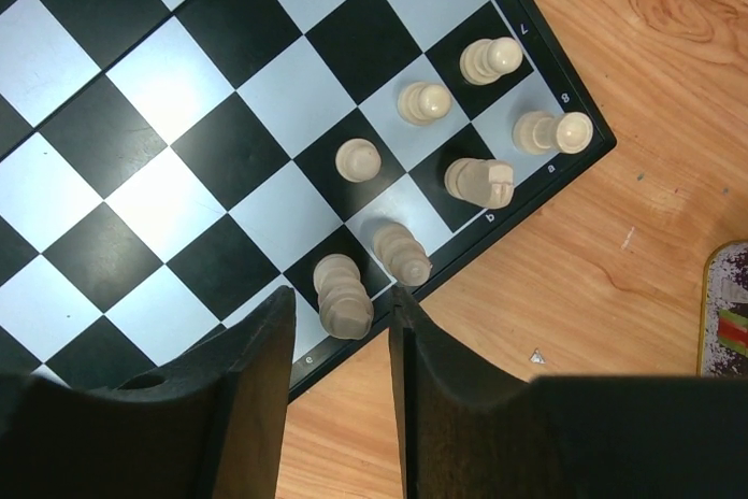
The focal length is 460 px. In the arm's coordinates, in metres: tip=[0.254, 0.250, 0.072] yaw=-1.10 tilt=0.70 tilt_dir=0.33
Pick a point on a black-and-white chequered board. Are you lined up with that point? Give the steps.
Black-and-white chequered board: at (135, 111)
Going straight down, the gripper lands at: (342, 298)
Error right in the image ~ -0.070 m
Error up in the image ~ 0.060 m
Image right, in the arm's axes = (cos(yaw), sin(yaw)) = (cos(-1.10), sin(-1.10)) = (0.454, -0.891)
Image up, in the arm's axes = (-sin(yaw), cos(yaw)) = (0.891, 0.454)
Move = error right * image right + error up * image up = -0.070 * (0.454, -0.891) + 0.060 * (0.891, 0.454) = (0.022, 0.090) m
Target = tip + move = (0.254, 0.250) + (0.022, 0.090) = (0.276, 0.340) m
Distance to move = sqrt(0.022**2 + 0.090**2) = 0.093 m
Lined up (within 0.02 m)? 0.093 >= 0.02, so no
